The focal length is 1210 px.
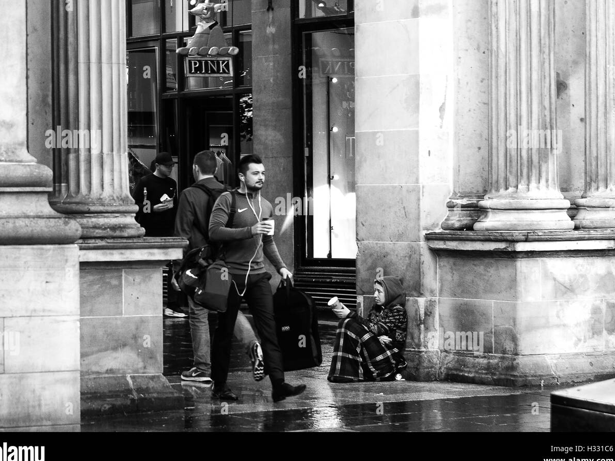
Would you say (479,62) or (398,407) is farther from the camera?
(479,62)

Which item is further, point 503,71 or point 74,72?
point 503,71

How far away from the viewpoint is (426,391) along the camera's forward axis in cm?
1121

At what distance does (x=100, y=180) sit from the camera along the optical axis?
10.1m

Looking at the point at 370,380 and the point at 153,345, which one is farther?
the point at 370,380

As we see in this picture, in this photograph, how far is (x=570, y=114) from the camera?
12.8 m

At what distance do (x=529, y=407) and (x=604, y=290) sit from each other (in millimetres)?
2429

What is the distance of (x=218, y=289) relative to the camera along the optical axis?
10192 millimetres

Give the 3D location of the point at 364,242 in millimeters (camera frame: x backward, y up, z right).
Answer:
(-12494, -123, 590)

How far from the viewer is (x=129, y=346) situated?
986cm

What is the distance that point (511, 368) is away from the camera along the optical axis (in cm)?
1151

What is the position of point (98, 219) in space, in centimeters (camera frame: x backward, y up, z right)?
(-1000, 9, -173)

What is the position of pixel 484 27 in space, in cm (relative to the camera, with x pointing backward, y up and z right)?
(-1228, 206, 180)

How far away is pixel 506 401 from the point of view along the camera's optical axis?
1052cm

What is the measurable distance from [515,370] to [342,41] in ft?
25.4

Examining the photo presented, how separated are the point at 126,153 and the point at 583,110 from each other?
5.16 m

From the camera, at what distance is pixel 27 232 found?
8.51m

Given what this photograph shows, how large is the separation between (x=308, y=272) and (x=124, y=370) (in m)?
8.35

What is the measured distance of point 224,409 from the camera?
394 inches

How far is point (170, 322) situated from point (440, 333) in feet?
18.6

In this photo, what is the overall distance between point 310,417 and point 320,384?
200cm
